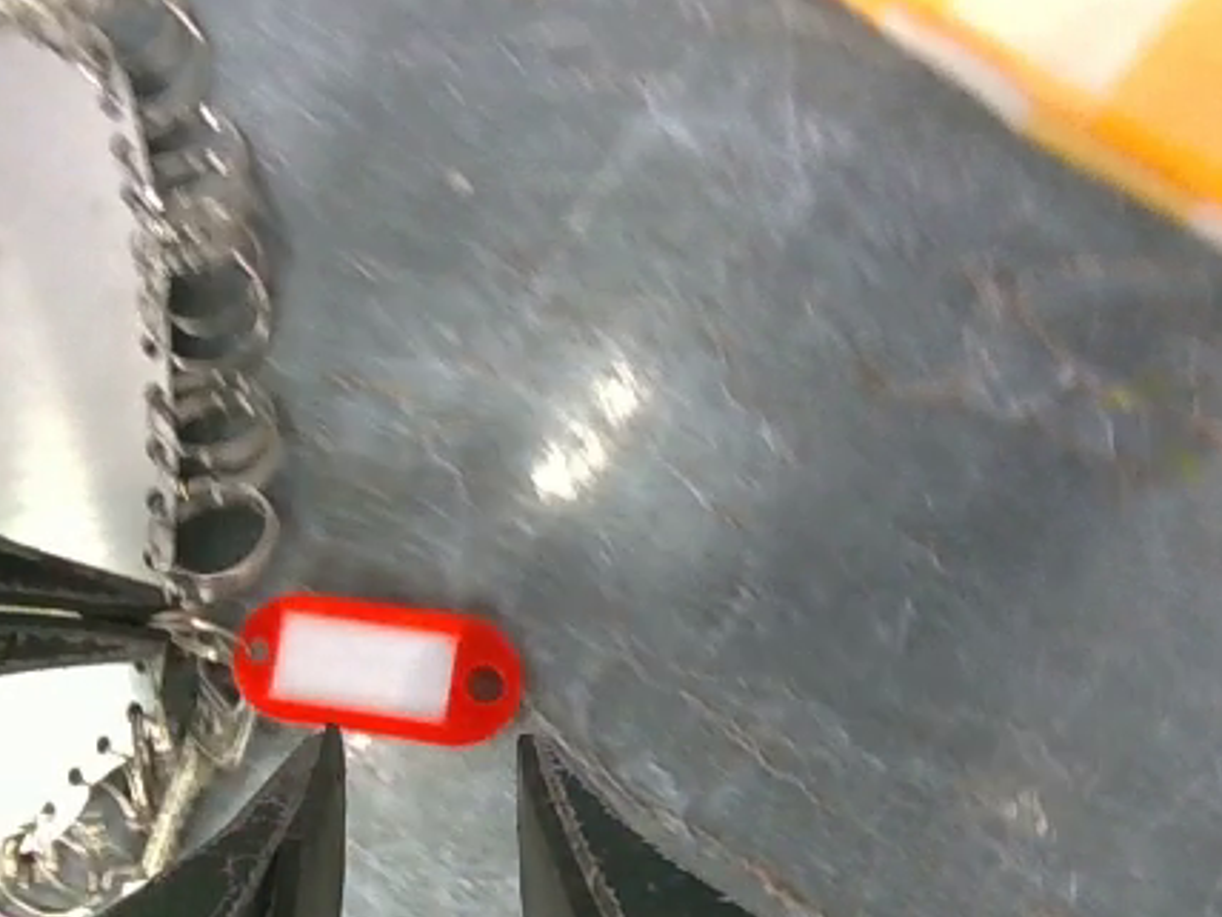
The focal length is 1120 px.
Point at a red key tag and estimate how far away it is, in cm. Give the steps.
Location: (352, 664)
Endpoints: (239, 648), (521, 689)
Apparent size = √((521 − 239)² + (689 − 648)²) = 285 px
Actual size ≈ 4.9 cm
Depth = focal length × actual size / apparent size = 1120 × 4.9 / 285 = 19.3 cm
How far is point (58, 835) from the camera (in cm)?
22.3
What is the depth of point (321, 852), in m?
0.113
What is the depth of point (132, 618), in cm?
18.0
